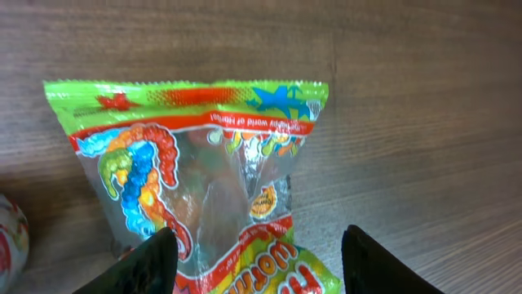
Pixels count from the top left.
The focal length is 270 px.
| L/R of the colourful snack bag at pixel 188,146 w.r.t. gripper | Left |
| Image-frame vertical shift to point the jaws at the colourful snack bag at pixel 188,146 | Up |
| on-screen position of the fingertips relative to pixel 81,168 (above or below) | Below |
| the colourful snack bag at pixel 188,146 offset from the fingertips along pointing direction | 4 cm |
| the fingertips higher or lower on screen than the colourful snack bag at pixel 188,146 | Lower |
